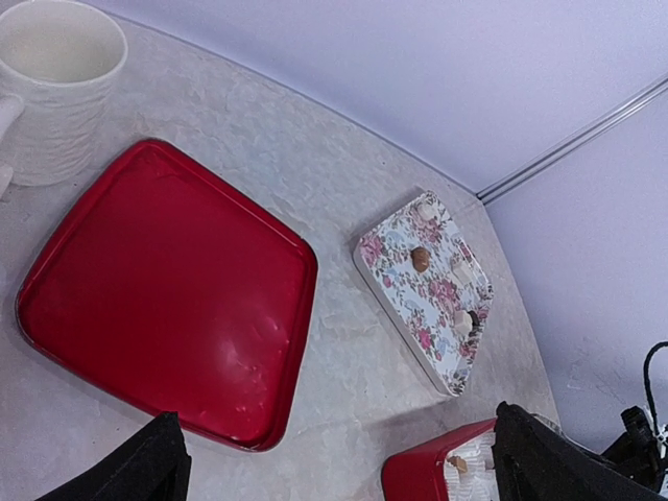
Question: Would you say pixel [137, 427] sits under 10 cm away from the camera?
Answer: No

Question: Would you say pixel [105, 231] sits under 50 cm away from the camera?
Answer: Yes

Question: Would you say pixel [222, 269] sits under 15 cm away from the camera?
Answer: No

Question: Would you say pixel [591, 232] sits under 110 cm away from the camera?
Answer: Yes

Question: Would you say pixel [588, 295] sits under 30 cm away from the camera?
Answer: No

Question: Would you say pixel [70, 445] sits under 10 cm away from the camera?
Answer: No

